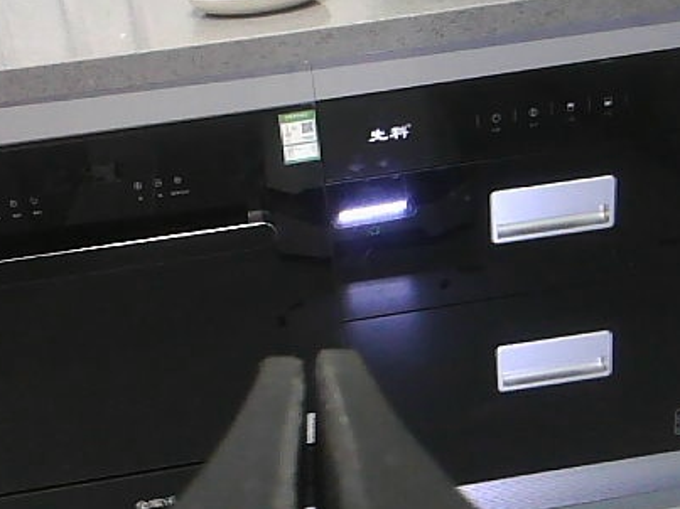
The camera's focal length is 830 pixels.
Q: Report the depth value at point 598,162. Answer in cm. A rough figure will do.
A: 108 centimetres
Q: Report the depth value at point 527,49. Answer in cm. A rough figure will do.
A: 100 centimetres
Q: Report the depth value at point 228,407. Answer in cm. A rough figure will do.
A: 117 centimetres
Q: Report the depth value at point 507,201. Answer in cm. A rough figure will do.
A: 109 centimetres
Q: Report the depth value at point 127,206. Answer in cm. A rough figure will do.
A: 103 centimetres
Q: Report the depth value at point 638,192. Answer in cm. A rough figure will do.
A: 111 centimetres
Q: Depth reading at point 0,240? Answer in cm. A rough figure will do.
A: 102 centimetres
